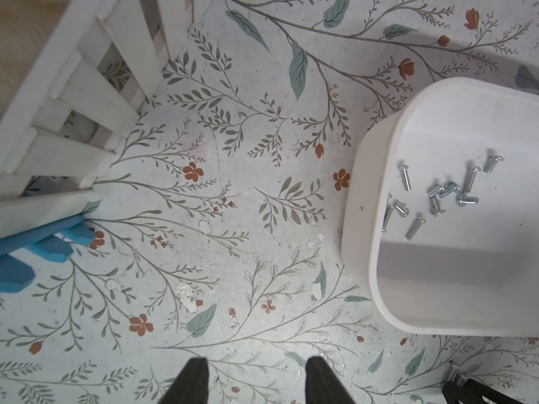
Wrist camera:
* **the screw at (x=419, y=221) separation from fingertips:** 21.1 cm
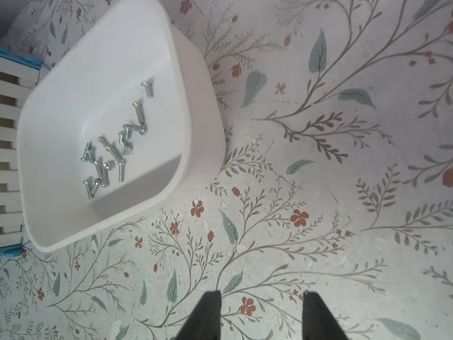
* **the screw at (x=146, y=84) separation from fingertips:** 25.4 cm
